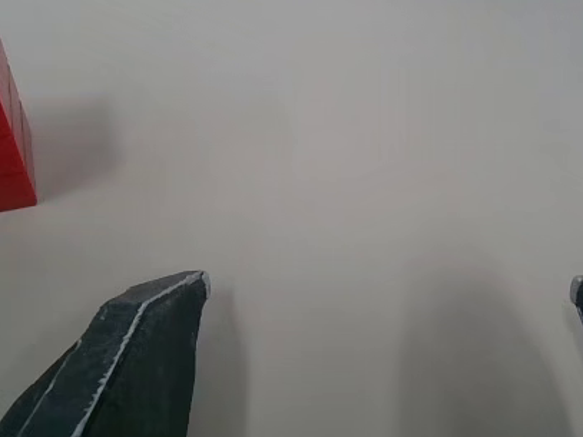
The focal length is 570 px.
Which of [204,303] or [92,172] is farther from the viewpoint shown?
[92,172]

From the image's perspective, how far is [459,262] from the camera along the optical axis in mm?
127

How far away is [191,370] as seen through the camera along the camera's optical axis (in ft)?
0.335

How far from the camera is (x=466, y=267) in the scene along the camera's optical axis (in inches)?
4.98

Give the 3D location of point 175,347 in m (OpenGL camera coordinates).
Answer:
(-0.017, -0.019, -0.085)

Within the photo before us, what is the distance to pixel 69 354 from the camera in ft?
0.226

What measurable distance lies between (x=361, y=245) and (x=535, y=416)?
0.051 m

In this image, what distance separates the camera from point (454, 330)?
0.114m

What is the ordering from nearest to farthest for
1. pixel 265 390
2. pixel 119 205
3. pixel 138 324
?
pixel 138 324 → pixel 265 390 → pixel 119 205

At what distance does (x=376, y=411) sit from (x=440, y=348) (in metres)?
0.020

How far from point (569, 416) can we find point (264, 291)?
0.211 feet

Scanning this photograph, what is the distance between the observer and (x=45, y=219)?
0.130 metres

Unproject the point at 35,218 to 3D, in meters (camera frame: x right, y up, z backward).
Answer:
(-0.056, 0.000, -0.130)

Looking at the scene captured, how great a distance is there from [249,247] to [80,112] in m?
0.067

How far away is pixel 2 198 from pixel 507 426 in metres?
0.118

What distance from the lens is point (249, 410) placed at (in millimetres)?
100

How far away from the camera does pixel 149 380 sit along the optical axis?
73 mm

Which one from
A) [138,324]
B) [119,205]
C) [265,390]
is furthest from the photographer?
[119,205]

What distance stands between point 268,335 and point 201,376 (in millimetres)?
15

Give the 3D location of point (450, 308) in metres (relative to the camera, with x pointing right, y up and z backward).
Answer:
(0.034, -0.019, -0.118)

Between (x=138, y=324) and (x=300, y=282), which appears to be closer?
(x=138, y=324)

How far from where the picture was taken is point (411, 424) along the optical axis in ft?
0.327
